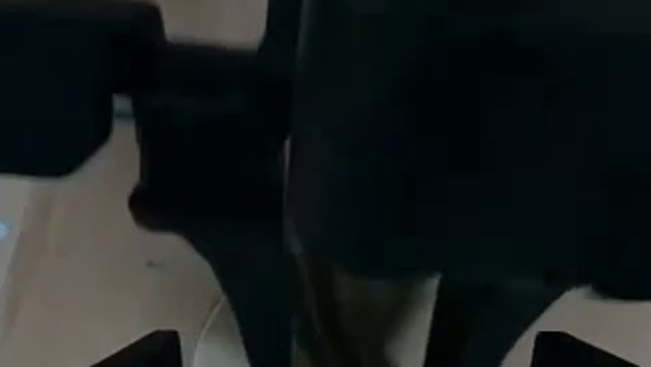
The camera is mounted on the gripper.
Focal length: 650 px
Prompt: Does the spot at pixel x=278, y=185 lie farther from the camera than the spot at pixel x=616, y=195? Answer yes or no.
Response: Yes.

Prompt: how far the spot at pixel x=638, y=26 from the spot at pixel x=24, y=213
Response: Approx. 19.7 cm.

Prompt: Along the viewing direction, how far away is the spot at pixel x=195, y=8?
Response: Approx. 21.4 cm.

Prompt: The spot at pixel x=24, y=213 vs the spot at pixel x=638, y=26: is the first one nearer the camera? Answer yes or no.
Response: No.

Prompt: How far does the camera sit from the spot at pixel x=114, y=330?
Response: Approx. 20.8 cm.

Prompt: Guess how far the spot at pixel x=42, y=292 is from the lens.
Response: Approx. 20.6 cm.

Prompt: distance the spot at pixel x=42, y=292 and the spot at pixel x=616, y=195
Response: Approx. 19.0 cm.

